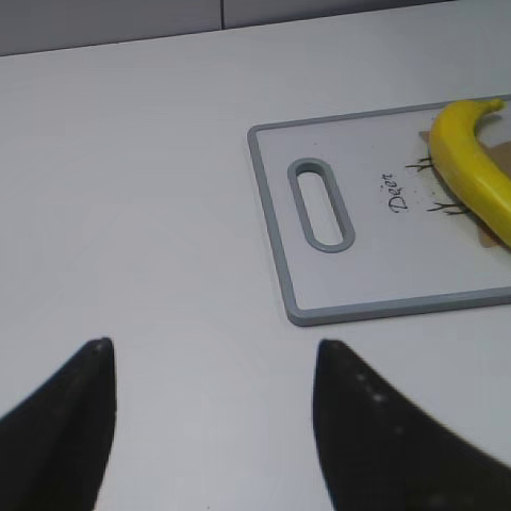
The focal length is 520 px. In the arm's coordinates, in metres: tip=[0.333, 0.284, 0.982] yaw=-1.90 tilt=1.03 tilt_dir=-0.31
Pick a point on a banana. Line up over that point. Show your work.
Banana: at (467, 169)
Where the gripper would land: below the image
Offset right in the image ≈ 0.199 m
Offset up in the image ≈ 0.258 m
Image right, in the arm's axes = (cos(yaw), sin(yaw)) = (cos(-1.90), sin(-1.90)) = (-0.323, -0.946)
Image up, in the arm's axes = (-sin(yaw), cos(yaw)) = (0.946, -0.323)
Move = offset right * image right + offset up * image up = 0.199 * (-0.323, -0.946) + 0.258 * (0.946, -0.323) = (0.180, -0.272) m
New position = tip + move = (0.333, 0.284) + (0.180, -0.272) = (0.513, 0.012) m
Length of the move = sqrt(0.180^2 + (-0.272)^2) = 0.326 m
Lined up to begin with (within 0.02 m)? 0.326 >= 0.02, so no
